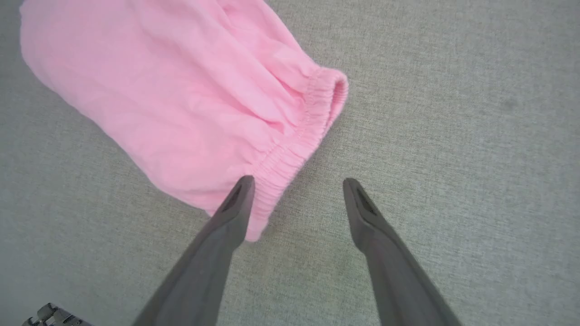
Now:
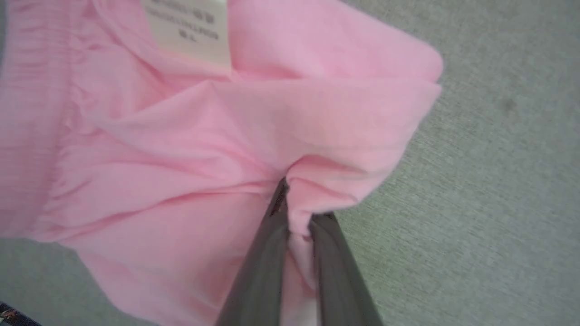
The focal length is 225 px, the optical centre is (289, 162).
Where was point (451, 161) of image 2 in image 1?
[381, 123]
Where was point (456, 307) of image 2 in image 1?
[425, 237]
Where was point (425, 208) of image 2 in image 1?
[371, 161]
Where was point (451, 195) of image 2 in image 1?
[389, 147]
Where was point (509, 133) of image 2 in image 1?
[423, 93]
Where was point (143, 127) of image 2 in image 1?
[170, 150]
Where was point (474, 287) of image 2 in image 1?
[434, 217]
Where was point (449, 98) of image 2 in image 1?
[367, 82]
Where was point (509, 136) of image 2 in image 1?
[424, 95]
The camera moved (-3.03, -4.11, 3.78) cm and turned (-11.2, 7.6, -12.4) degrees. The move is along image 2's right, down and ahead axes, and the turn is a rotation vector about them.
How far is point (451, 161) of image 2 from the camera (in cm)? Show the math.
Same point in image 1: (381, 123)
Lens distortion: small
With the camera's turn undone = (381, 123) rotated by (11.2, -7.6, 12.4) degrees = (362, 97)
Disparity in x = 362 − 451 = -89 px
Pixels from centre = 362 − 289 = 73 px
Depth = (focal length × move right − pixels from centre × move ahead) / disparity = (225 × (-3.03) − 73 × 3.78) / (-89) = (-681.75 − 275.94) / (-89) = -957.69 / (-89) = 10.8 cm
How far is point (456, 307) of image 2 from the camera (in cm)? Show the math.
Same point in image 1: (425, 237)
Lens distortion: too large to triangulate
Depth ≈ 10.7 cm
